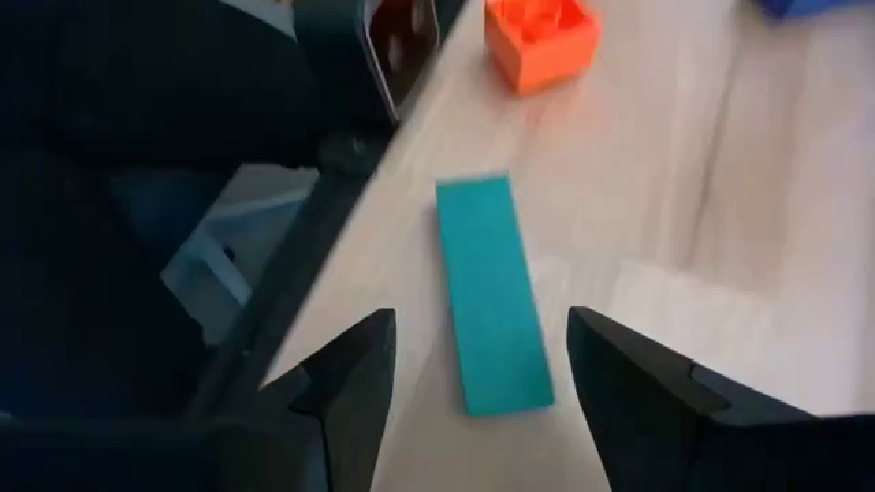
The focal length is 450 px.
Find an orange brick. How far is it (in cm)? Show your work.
Position in the image: (543, 38)
Endpoints: (490, 49), (595, 49)
Apparent size = 595 - 490 = 105 px
Physical size ~ 3.9 cm
Depth = focal length * physical size / apparent size = 450 * 3.9 / 105 = 16.7 cm
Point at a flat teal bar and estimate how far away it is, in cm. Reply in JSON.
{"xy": [494, 293], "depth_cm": 12.9}
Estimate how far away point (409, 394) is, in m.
0.131
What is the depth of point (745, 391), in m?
0.066
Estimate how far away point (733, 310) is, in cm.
13.5
